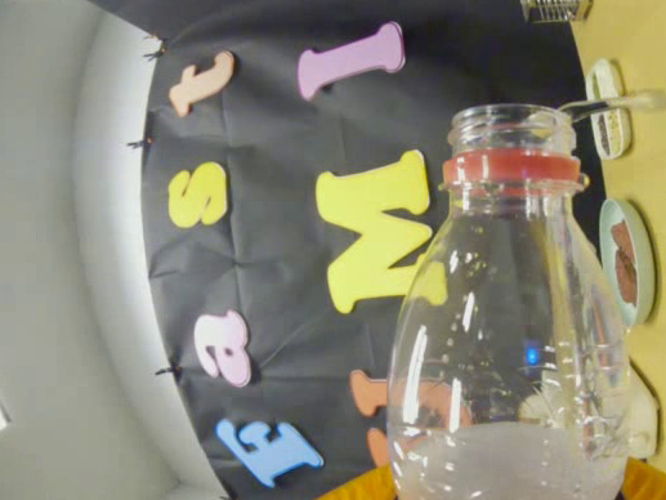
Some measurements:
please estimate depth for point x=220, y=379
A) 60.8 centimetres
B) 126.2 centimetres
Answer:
B
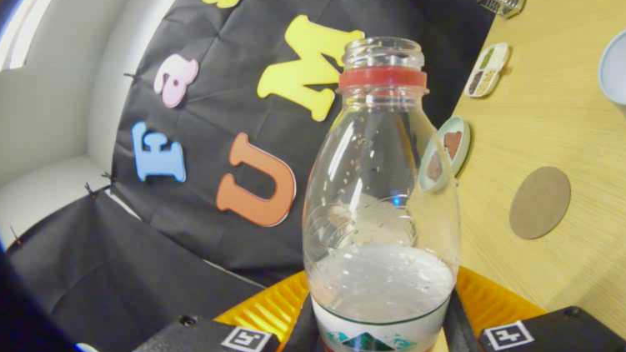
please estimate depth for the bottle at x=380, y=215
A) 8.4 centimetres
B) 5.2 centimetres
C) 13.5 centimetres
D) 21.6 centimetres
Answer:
A
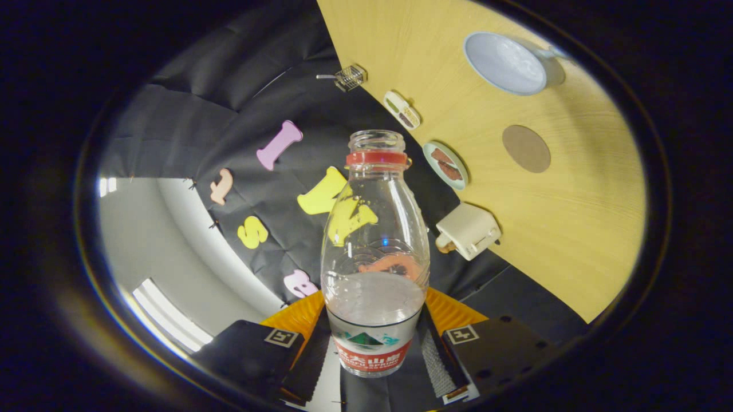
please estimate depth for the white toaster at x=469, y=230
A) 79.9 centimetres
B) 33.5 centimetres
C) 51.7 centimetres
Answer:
C
